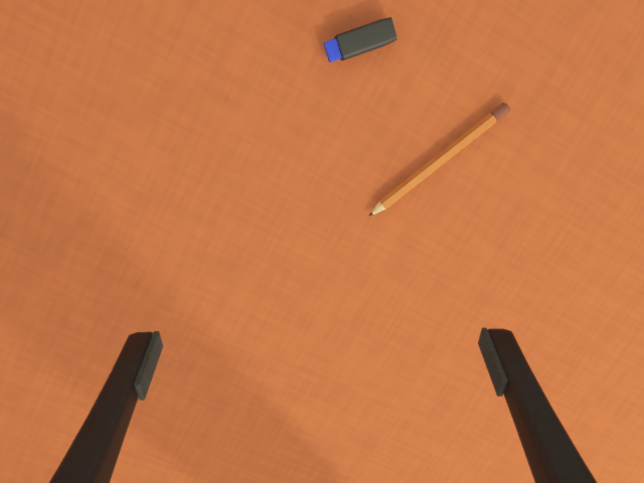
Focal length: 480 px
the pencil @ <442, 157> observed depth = 12.1 inches
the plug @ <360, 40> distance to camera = 11.0 inches
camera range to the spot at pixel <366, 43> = 11.0 inches
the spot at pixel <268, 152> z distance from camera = 11.9 inches
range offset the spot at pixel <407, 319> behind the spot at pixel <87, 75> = 2.5 inches
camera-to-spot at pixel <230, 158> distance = 11.9 inches
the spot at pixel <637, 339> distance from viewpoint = 14.4 inches
